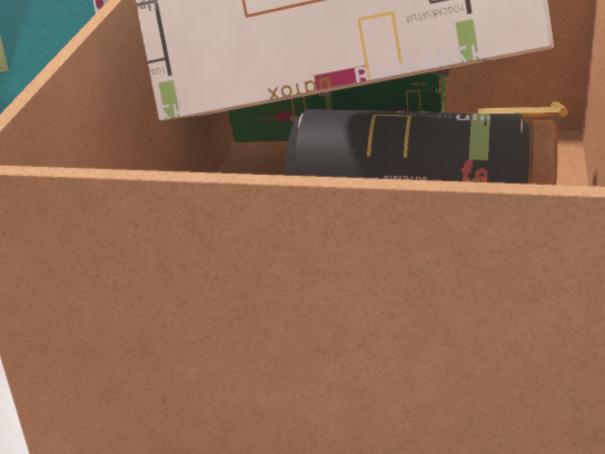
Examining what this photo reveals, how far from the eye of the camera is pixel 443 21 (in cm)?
41.6

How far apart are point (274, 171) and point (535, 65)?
0.194m

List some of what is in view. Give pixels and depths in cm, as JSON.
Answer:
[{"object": "hex key", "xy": [529, 111], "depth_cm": 57.6}]

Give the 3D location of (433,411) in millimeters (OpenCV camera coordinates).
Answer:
(49, 69, 363)

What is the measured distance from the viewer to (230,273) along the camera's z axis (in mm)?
344

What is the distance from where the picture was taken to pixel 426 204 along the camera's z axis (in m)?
0.315

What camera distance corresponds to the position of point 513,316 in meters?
0.333

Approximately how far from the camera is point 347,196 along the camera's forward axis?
0.318 m

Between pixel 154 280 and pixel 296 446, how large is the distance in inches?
3.59

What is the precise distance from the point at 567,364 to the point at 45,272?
0.191 meters

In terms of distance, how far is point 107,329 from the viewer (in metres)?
0.369

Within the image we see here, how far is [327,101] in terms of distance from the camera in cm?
59.5

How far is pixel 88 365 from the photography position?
14.99 inches

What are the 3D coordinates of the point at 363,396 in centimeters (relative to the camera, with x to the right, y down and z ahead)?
(2.3, 6.4, 36.5)
